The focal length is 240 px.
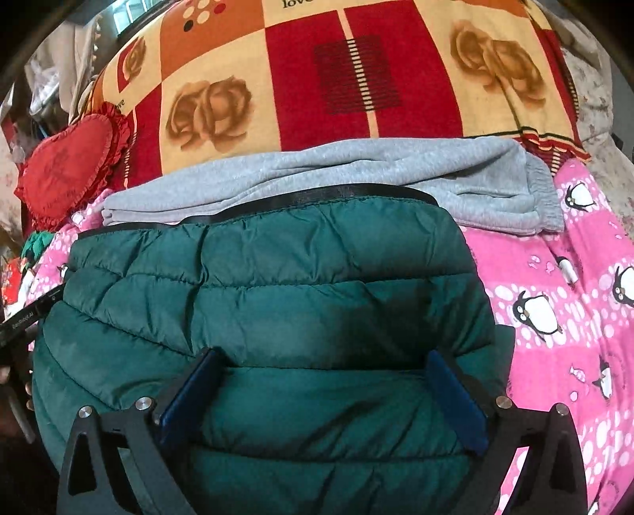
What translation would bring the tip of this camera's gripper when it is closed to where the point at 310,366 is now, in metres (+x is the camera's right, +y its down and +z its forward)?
(-0.005, 0.003, -0.026)

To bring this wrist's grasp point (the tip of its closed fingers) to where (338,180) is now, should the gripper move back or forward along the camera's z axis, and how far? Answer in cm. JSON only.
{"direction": "forward", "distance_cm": 15.4}

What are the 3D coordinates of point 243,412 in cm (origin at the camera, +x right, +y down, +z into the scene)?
(-3.1, 5.6, 8.7)

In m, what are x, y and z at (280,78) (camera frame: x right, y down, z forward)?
(-0.060, -0.315, 0.287)

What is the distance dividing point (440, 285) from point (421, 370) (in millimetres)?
42

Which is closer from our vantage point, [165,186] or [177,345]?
[177,345]

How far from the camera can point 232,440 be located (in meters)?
0.075

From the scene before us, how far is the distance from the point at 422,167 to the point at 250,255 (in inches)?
9.43

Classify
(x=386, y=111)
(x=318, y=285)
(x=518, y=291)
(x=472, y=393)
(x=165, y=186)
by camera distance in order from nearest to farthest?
(x=472, y=393) → (x=318, y=285) → (x=518, y=291) → (x=386, y=111) → (x=165, y=186)

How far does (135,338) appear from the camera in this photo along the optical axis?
0.121 meters

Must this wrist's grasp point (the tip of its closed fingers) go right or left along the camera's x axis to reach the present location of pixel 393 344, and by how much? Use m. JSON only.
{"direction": "right", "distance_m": 0.032}

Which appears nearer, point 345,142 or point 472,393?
point 472,393

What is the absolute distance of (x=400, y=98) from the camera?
0.268 metres

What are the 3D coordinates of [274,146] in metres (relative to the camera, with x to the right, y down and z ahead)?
(-0.068, -0.204, 0.338)

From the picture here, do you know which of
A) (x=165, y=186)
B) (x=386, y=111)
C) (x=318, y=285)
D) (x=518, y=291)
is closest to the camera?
(x=318, y=285)

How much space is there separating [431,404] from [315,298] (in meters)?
0.071

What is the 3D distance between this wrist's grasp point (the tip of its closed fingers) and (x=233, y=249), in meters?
0.072

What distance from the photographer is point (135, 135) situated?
0.373 meters

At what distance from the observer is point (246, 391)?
97mm

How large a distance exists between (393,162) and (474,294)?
0.744 ft

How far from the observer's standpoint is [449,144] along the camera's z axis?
0.243m

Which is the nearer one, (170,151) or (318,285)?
(318,285)

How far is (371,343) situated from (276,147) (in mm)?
342

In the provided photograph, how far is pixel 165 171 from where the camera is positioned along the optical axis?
392mm

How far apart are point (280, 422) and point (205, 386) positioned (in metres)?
0.036

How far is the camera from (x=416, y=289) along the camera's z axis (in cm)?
10.7

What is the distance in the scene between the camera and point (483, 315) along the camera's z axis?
0.102 meters
